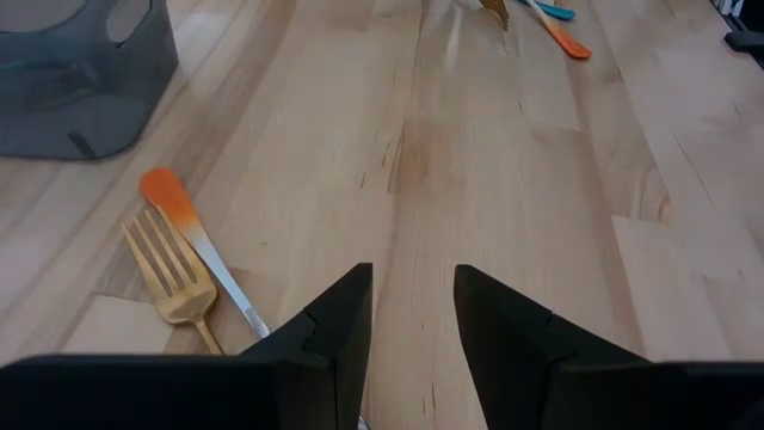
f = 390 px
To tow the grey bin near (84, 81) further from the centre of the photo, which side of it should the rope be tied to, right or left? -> left
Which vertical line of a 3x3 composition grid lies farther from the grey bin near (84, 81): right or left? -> right
